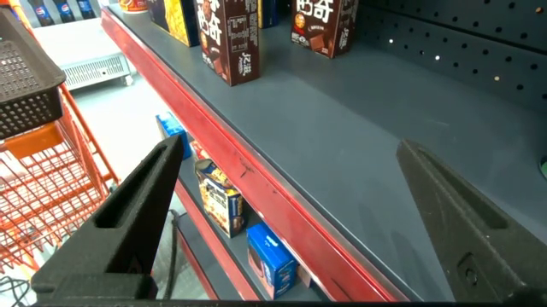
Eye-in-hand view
> Out of the spot at 501,182 and the spot at 175,51, which one is the farther away?
the spot at 175,51
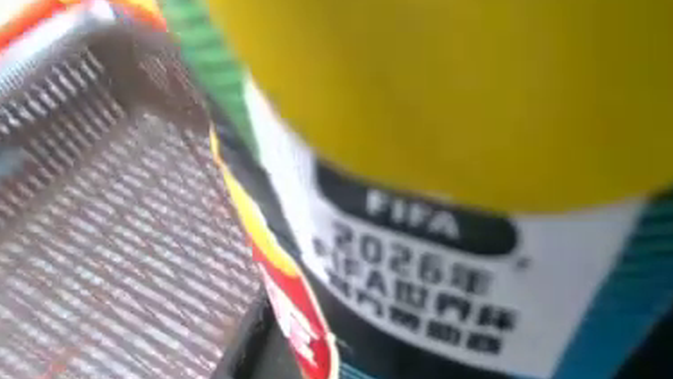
> Out of the spot at 33,301 and the spot at 93,16, which one is the farther away?
the spot at 93,16
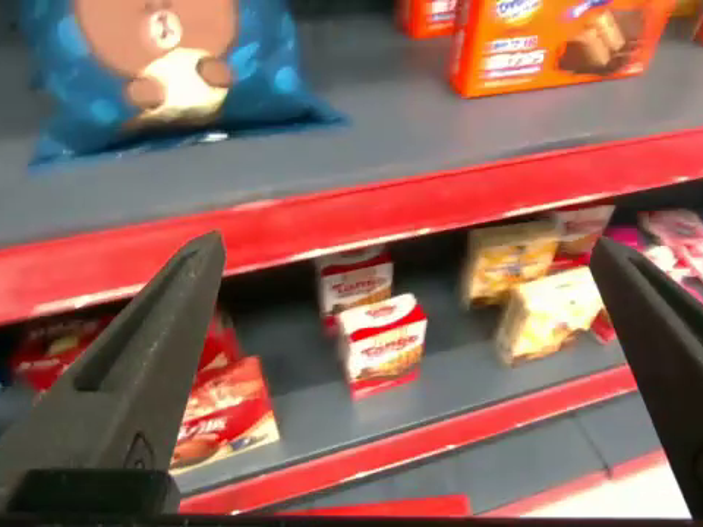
> Out of the spot at 129,412 and the spot at 37,278, which one is the farther away?
the spot at 37,278
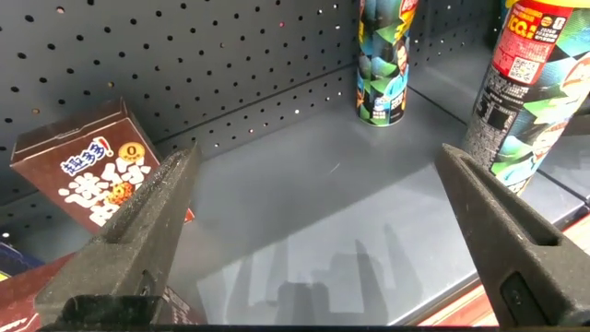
> Out of the spot at 177,290 and the spot at 61,123, which one is the farther away?
the spot at 177,290
